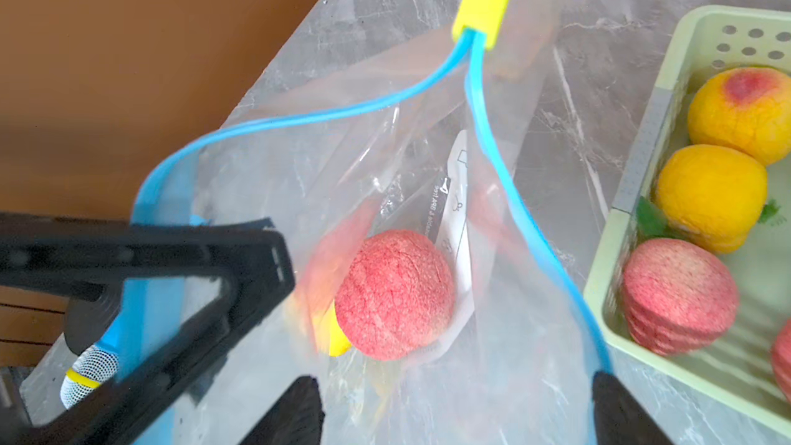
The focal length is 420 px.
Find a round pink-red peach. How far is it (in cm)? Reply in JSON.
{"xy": [394, 294], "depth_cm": 23.9}
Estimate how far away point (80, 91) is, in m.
0.428
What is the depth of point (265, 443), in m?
0.073
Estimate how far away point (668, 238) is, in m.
0.263
